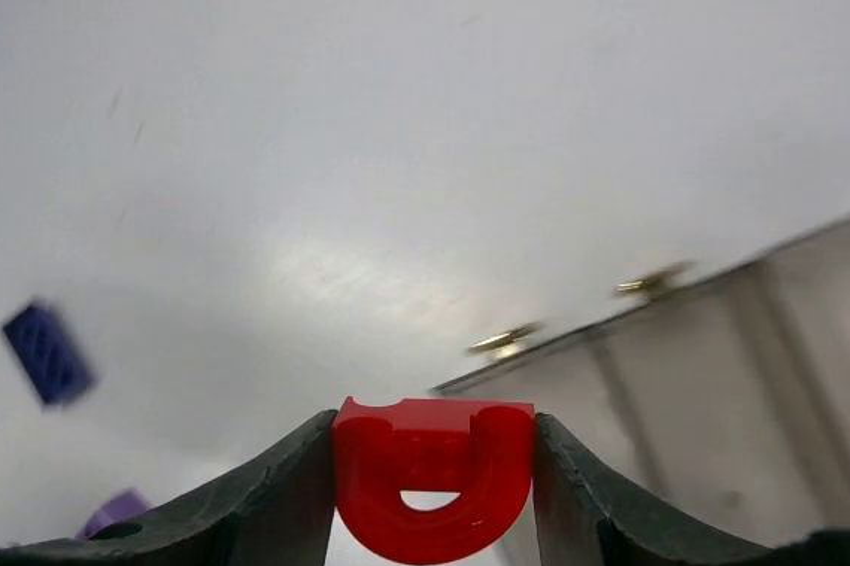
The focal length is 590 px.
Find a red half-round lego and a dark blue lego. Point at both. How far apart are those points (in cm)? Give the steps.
Red half-round lego: at (468, 447), depth ≈ 13.3 cm
Dark blue lego: at (51, 361), depth ≈ 36.0 cm
Difference across the image ≈ 25.4 cm
Depth difference = 36.0 - 13.3 = 22.7 cm
Distance = √(difference across the image² + depth difference²) = √(25.4² + 22.7²) = 34.1 cm
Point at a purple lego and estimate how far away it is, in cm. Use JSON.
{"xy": [127, 502], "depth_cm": 35.2}
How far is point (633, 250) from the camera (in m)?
0.324
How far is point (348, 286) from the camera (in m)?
0.347
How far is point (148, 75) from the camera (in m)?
0.374
